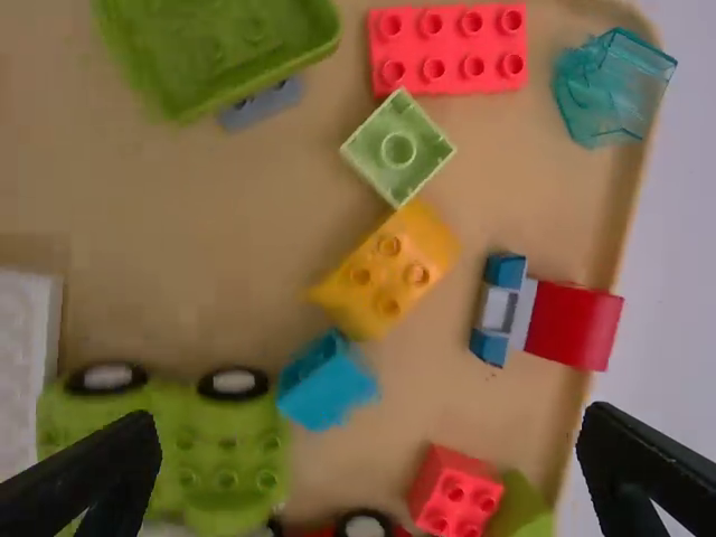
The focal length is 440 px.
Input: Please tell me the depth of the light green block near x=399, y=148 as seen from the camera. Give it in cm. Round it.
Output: 17 cm
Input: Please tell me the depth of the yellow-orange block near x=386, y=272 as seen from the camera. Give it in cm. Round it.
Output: 17 cm
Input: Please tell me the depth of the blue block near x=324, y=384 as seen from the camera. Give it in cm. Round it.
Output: 17 cm
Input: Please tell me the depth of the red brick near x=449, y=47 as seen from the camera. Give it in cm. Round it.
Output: 17 cm
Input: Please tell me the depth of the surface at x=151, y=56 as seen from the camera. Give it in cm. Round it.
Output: 15 cm
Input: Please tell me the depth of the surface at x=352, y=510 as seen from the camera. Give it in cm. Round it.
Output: 21 cm
